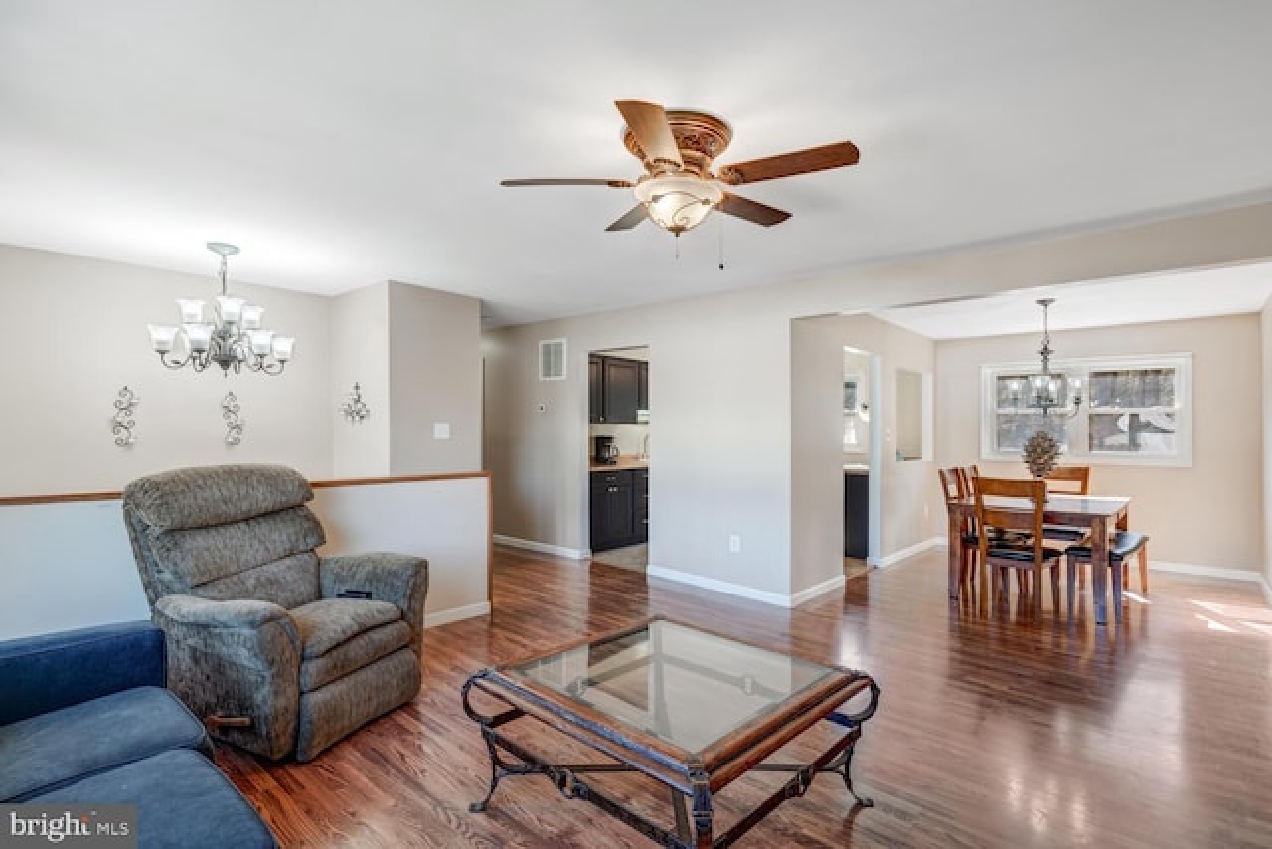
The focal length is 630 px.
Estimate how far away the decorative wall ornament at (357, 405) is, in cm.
483.2
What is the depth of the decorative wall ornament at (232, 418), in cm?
461.3
